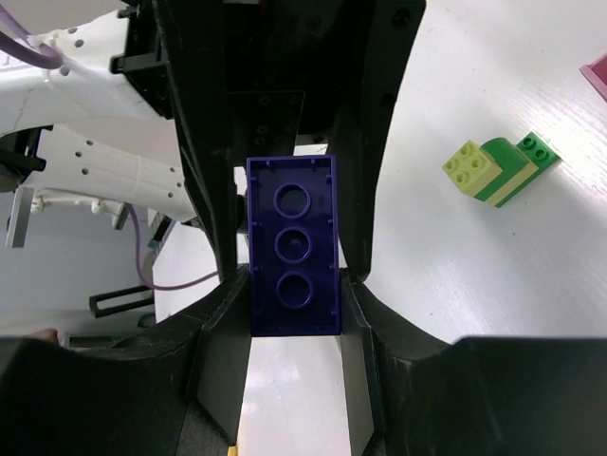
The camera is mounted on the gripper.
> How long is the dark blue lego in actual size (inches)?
2.4 inches.
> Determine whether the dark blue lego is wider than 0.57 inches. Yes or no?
yes
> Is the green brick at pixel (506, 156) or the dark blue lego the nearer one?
It's the dark blue lego.
